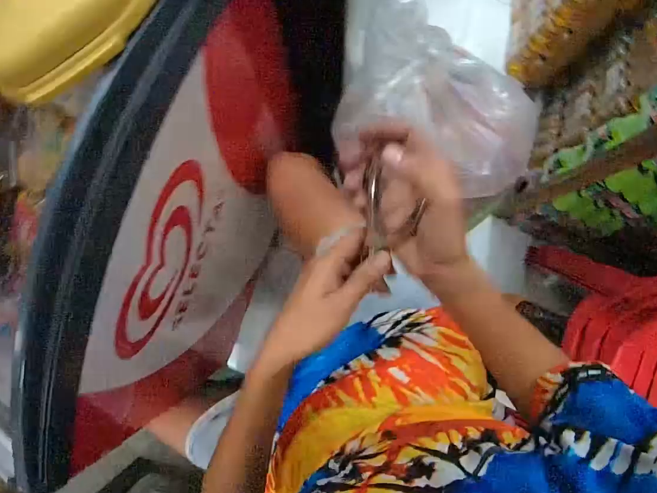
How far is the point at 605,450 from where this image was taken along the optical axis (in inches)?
5.19

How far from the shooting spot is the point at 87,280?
248 millimetres

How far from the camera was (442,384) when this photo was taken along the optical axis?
0.36 meters

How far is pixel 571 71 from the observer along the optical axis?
31.58 inches

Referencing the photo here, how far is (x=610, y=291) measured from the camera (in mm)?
589

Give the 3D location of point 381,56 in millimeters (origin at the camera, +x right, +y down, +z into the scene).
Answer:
(74, -257, 444)

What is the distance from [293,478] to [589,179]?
29.87 inches

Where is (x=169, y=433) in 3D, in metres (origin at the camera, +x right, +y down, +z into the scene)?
(-0.361, 0.438, 0.704)

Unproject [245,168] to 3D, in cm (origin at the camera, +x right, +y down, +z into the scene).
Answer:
(-13.9, -13.0, 59.1)

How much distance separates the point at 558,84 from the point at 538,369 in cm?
98.9

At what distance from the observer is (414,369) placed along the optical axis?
1.227ft

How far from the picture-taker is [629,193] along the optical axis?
0.53m

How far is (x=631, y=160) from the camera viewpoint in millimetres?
471

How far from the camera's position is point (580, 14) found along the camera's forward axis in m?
0.65
